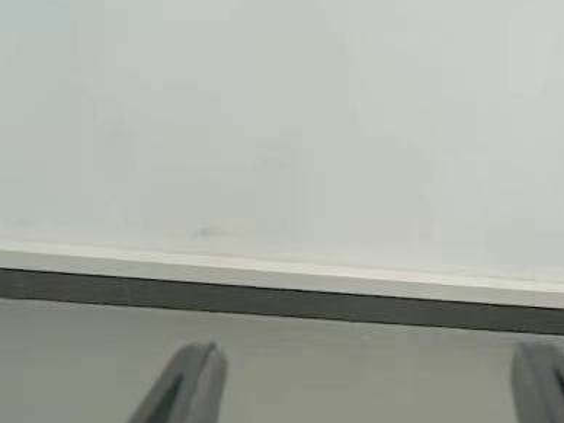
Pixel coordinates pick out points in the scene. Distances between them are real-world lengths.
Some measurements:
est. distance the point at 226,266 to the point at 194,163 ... 11.3 centimetres
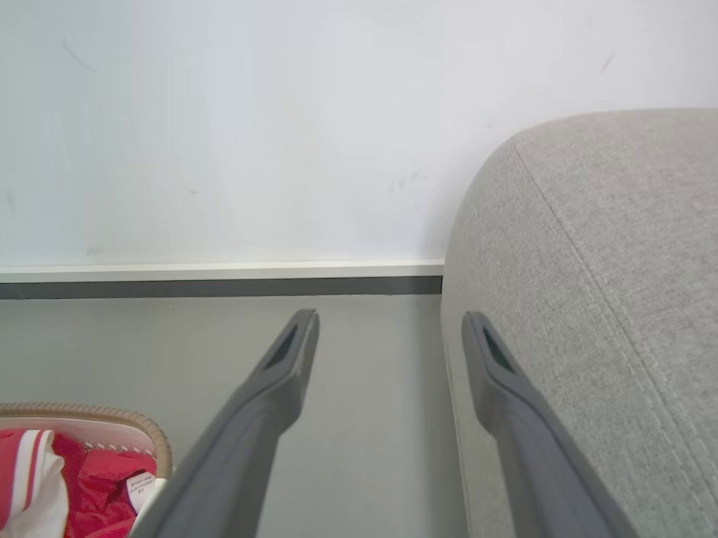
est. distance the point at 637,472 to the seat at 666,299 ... 7.2 centimetres
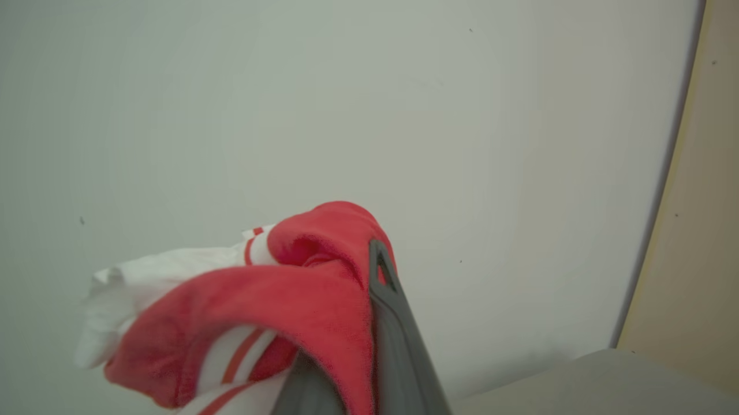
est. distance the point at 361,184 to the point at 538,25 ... 35.9 centimetres
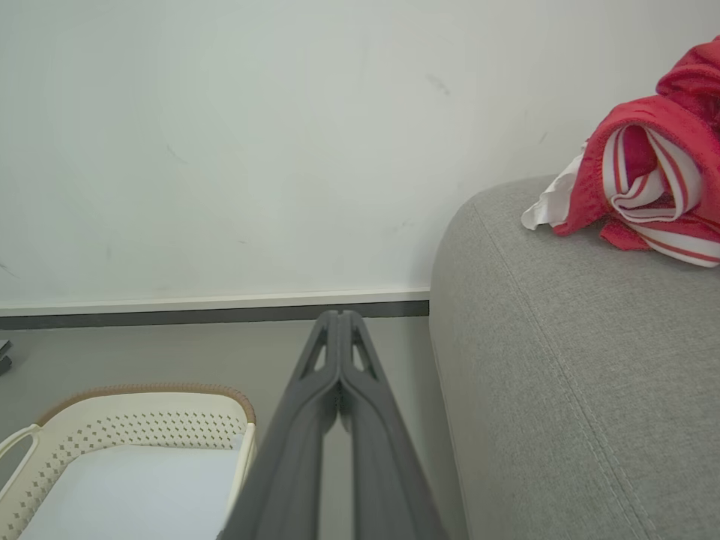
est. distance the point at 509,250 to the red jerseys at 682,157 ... 14.4 centimetres
